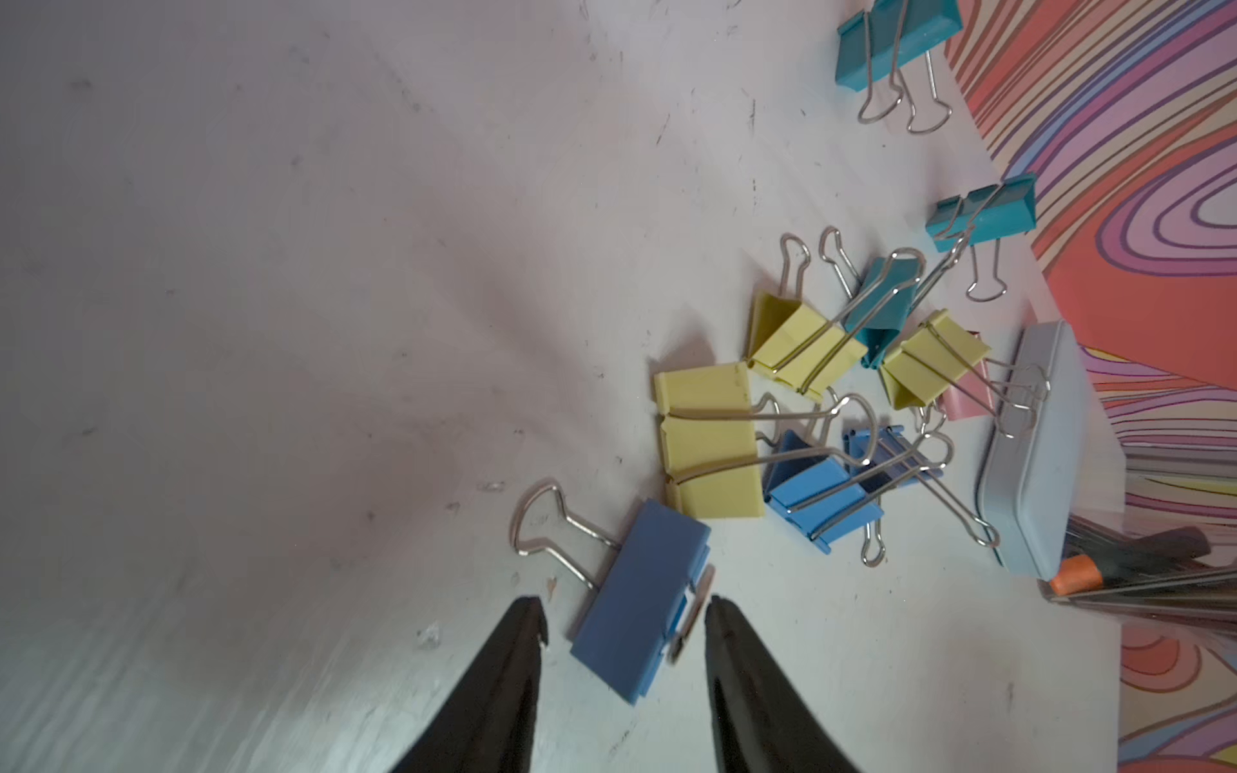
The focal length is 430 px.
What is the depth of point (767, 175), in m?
0.20
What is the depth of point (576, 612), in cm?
13.7
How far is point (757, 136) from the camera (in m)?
0.20
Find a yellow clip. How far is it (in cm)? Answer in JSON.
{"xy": [938, 355], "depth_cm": 23.8}
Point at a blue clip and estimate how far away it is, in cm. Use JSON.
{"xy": [625, 637], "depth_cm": 12.7}
